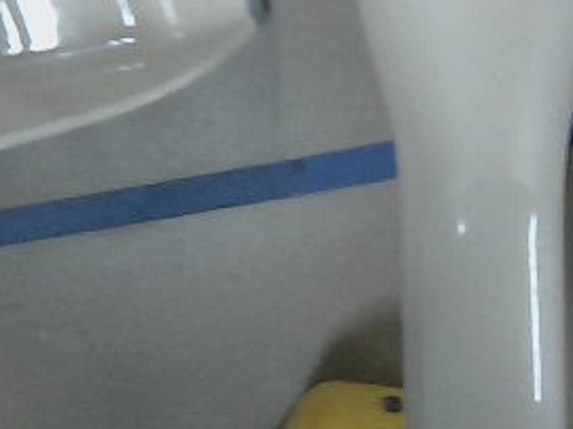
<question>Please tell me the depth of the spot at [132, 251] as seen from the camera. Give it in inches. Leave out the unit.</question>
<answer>10.5</answer>
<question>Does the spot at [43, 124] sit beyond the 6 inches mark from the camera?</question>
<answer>Yep</answer>
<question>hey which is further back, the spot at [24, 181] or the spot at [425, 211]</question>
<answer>spot at [24, 181]</answer>
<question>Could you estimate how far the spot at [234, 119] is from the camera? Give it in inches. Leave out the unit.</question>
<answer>9.9</answer>
